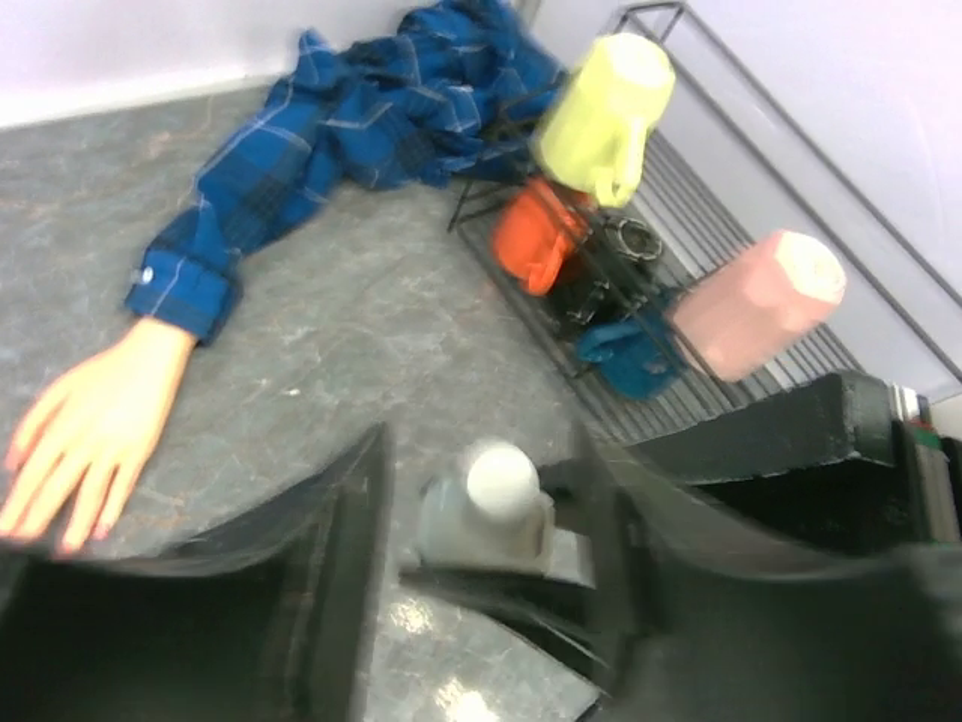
whats the distance gripper tips -> the white cap at pixel x=502, y=485
(Unit: centimeters)
3.0
